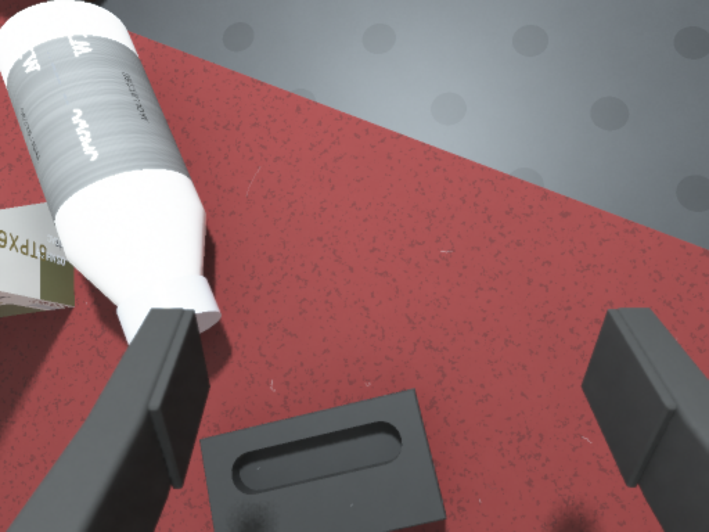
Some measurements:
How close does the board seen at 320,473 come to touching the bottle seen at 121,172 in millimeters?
33

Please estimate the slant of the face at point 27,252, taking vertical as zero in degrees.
0

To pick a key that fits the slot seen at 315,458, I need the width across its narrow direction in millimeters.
13

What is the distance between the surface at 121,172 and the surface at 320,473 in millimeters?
116

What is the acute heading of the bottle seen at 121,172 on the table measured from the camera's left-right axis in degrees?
64

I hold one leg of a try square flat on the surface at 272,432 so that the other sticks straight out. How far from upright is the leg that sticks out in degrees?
0

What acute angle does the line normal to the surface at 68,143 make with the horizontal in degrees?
86

